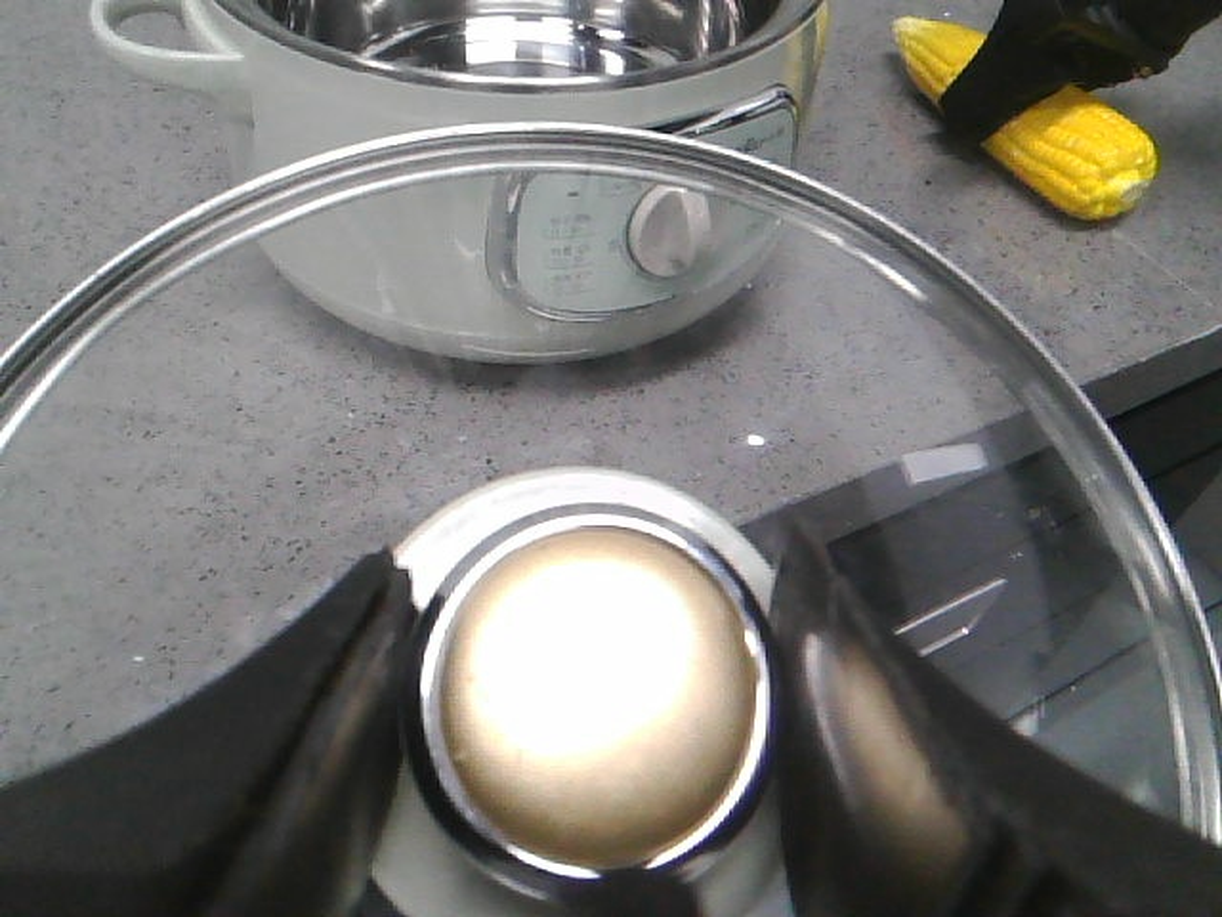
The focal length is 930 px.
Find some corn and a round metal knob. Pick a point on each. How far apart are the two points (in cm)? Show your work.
Corn: pixel (1072, 148), depth ~ 46.2 cm
Round metal knob: pixel (600, 667), depth ~ 10.5 cm
Offset in the image plane ~ 27.7 cm
Depth offset = 46.2 - 10.5 = 35.7 cm
Distance = sqrt(offset in the image plane**2 + depth offset**2) = sqrt(27.7**2 + 35.7**2) = 45.2 cm
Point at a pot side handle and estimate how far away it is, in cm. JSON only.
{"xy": [214, 71], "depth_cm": 30.9}
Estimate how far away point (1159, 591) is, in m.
0.162
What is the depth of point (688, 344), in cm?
41.0
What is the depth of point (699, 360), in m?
0.403
